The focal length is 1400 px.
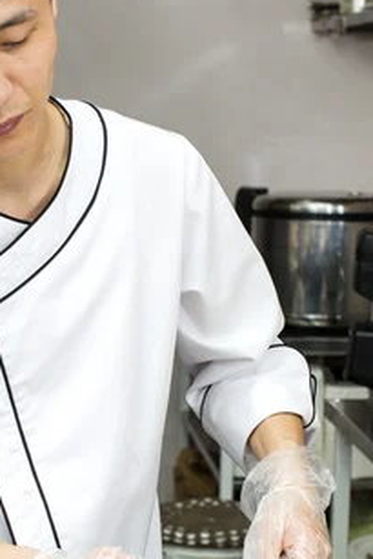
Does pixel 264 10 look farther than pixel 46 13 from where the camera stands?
Yes

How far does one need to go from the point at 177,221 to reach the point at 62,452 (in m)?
0.31

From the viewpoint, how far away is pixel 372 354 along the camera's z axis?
9.11 feet

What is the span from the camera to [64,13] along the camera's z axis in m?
4.34

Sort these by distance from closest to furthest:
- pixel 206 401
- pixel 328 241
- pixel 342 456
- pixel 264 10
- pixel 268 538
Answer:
pixel 268 538
pixel 206 401
pixel 342 456
pixel 328 241
pixel 264 10

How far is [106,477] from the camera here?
1.55 meters

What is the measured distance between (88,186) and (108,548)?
46cm

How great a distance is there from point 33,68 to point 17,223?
21 cm

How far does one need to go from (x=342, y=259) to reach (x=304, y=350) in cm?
31

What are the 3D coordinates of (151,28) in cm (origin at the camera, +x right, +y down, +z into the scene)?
(-11, -78, 437)

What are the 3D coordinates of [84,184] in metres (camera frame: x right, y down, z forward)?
(-0.12, -0.11, 1.60)

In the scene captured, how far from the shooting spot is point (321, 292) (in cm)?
376

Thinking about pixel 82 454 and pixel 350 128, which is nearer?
pixel 82 454

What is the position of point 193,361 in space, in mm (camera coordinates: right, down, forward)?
(9, 102, 1740)

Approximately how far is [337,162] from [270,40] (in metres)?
0.45

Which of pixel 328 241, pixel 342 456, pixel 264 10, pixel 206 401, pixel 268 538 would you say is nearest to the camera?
pixel 268 538

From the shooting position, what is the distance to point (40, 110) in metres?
1.46

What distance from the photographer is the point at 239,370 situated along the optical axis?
169 cm

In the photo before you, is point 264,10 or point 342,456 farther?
point 264,10

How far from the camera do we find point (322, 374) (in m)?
3.45

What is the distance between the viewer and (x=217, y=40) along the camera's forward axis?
4406 mm

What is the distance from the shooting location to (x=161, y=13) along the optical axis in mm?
4373

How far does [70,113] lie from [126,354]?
0.98 ft
